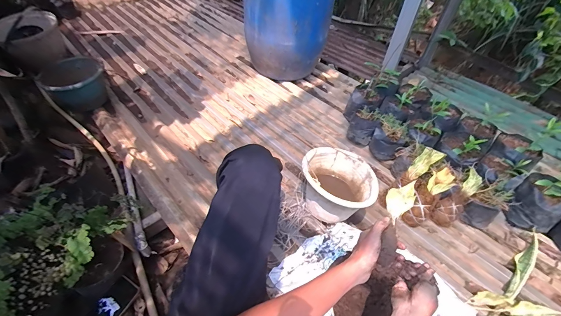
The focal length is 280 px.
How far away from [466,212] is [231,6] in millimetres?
2116

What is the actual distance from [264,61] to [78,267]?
1.17m

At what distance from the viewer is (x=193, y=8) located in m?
2.11

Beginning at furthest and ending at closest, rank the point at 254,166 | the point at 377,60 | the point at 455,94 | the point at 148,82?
the point at 377,60 > the point at 455,94 > the point at 148,82 > the point at 254,166

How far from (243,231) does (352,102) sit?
38.75 inches

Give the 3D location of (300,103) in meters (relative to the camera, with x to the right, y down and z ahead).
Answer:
(0.099, -0.278, 1.403)

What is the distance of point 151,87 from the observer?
1.35 m

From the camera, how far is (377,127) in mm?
1144

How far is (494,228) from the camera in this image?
37.38 inches

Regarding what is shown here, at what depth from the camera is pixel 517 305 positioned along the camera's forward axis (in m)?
0.75

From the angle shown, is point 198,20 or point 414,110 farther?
point 198,20

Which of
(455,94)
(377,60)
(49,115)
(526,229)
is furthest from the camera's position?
(377,60)

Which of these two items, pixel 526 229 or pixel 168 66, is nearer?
pixel 526 229

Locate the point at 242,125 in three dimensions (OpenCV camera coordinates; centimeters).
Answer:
(-17.4, -14.6, 124.9)

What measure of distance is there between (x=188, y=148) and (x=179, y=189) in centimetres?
19.6

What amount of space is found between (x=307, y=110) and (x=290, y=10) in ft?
1.48

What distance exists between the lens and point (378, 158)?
44.71 inches

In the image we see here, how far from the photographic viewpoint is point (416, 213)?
0.89 m

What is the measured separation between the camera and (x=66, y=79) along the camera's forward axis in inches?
45.66

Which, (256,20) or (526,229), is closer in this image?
(526,229)

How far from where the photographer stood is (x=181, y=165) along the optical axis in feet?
3.48

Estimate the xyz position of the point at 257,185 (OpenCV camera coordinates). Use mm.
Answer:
(-39, 47, 464)

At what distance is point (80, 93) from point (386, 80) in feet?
4.39
